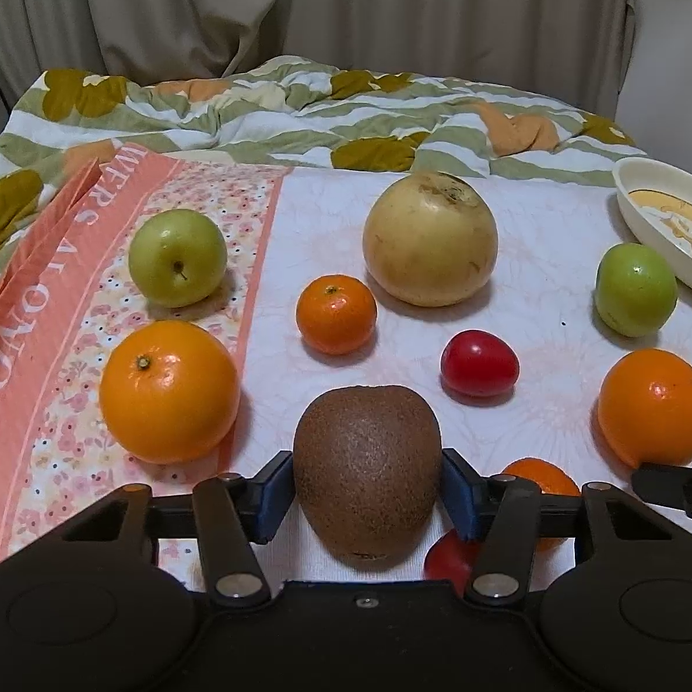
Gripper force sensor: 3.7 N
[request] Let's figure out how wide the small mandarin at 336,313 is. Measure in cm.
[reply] 3.6 cm.
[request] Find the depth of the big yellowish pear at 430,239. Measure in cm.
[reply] 19.2 cm.
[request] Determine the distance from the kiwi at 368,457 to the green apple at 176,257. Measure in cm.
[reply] 14.0 cm.
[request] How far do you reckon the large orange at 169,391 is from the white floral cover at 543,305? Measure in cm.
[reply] 19.7 cm.
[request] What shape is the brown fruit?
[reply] A rounded oval
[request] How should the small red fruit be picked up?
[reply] Gently, with a light grip
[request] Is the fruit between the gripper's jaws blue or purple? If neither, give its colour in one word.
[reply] Brown
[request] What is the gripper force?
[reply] The gripper force is 3.7 N.
